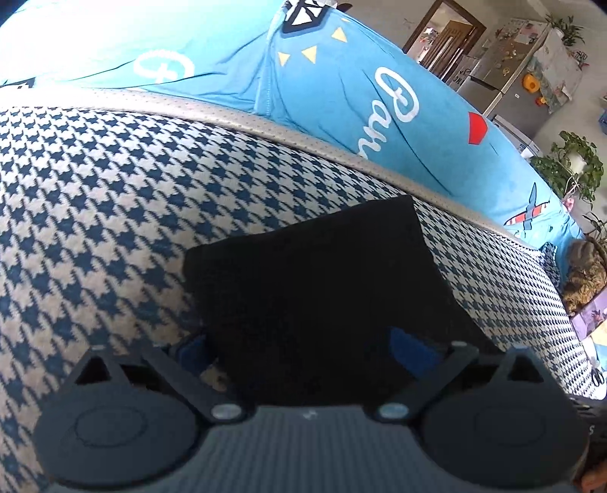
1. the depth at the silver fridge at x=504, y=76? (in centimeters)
That's 148.6 centimeters.
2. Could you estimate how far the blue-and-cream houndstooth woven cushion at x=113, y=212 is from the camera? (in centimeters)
Approximately 15.9 centimeters.
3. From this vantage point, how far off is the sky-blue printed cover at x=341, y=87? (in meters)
About 0.300 meters from the camera.
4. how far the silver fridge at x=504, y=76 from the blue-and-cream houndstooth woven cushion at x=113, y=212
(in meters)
It's about 2.595 meters.
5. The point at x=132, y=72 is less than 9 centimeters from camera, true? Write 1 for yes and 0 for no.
0
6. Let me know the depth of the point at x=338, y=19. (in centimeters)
Roughly 25.4 centimeters from the viewpoint.
